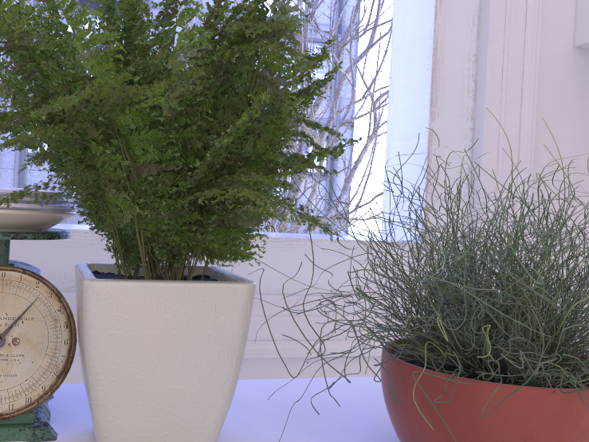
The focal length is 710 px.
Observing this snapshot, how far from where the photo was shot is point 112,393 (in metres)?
0.64

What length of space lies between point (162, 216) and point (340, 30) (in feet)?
14.8

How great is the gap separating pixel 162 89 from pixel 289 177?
4.31m

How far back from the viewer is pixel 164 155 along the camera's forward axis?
2.09 feet

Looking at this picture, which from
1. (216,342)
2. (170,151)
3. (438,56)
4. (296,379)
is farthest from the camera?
(438,56)

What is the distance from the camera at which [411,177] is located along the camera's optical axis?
1506 mm

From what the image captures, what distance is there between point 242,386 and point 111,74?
54 cm

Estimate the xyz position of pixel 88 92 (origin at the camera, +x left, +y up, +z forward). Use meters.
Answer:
(0.16, 0.10, 0.53)

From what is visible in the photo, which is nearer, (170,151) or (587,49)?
(170,151)

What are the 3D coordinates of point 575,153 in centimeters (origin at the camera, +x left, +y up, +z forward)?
(-60, 14, 154)

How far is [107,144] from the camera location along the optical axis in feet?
2.06

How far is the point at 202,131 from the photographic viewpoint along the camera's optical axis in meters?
0.71

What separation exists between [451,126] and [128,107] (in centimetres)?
99

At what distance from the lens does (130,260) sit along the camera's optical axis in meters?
0.69

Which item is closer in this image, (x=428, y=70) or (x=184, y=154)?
(x=184, y=154)

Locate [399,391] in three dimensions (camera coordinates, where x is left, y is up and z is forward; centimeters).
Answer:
(-10, -16, 68)

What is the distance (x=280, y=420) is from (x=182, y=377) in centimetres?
21

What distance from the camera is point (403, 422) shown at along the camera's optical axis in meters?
0.68

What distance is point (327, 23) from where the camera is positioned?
4914 mm

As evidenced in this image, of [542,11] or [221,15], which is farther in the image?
[542,11]

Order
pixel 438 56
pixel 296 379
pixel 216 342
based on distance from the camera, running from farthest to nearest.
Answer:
pixel 438 56, pixel 296 379, pixel 216 342

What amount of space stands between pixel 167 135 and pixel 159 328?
18cm

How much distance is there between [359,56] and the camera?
9.54 ft
